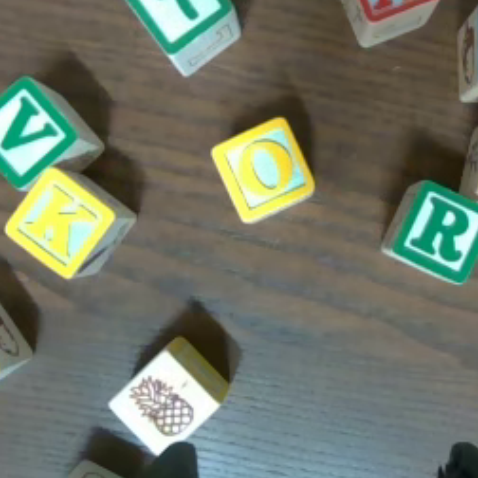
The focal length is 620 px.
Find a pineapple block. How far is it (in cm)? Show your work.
Location: (173, 393)
Edges: (134, 434), (205, 363)
Apparent size = √((205 - 134)² + (434 - 363)²) = 100 px
Physical size ≈ 3.6 cm
Depth = focal length · physical size / apparent size = 620 · 3.6 / 100 = 22.3 cm
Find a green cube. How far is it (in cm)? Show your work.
Location: (439, 228)
Edges: (420, 268), (458, 193)
Apparent size = √((458 - 420)² + (268 - 193)²) = 84 px
Physical size ≈ 3.0 cm
Depth = focal length · physical size / apparent size = 620 · 3.0 / 84 = 22.1 cm
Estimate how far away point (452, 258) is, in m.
0.224
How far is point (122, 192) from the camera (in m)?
0.250
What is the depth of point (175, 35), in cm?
21.9
